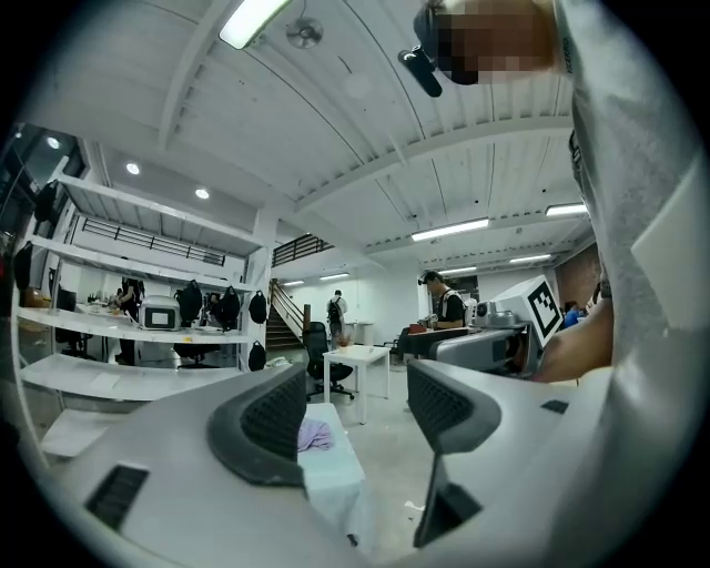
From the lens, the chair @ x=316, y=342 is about 2.40 meters away.
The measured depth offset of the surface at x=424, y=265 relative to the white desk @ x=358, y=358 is 3.15 meters.
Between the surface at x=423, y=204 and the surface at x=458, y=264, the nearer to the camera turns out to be the surface at x=423, y=204.
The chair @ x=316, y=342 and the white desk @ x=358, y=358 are 0.93 meters apart.
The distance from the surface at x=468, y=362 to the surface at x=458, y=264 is 5.13 meters.
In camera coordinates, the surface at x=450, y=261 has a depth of 4.45 meters.
